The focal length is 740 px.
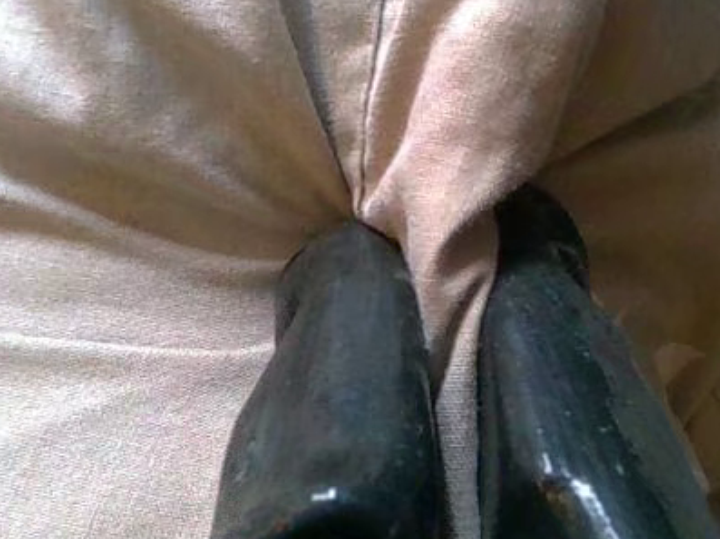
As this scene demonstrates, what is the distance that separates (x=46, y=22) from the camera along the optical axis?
8.8 cm

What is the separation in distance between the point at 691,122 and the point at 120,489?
3.48 inches

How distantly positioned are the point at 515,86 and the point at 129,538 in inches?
2.63

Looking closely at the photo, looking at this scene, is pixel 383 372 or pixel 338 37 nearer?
pixel 383 372

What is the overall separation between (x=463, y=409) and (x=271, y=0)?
4.9cm

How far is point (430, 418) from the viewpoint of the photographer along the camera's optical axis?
0.205 ft

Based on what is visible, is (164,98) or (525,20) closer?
(525,20)

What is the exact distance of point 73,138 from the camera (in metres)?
0.093

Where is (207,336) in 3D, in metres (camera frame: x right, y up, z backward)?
(-0.020, -0.009, -0.097)

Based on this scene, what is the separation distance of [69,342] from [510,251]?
0.205ft

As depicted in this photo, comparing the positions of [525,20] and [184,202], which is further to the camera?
[184,202]

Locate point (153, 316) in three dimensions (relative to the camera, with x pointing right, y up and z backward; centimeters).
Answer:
(-2.7, -0.6, -9.9)

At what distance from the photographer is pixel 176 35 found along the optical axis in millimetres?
83

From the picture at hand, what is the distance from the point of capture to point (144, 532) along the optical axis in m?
0.088

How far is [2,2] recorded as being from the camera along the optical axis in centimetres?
8.9

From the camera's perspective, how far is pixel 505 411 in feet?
0.197

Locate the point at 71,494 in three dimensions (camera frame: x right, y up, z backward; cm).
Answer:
(-3.4, -2.7, -9.1)

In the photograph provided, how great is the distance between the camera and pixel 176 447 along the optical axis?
0.093m

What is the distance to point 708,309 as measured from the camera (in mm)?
112

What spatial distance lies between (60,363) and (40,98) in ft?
0.113

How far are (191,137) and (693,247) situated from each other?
0.073 metres
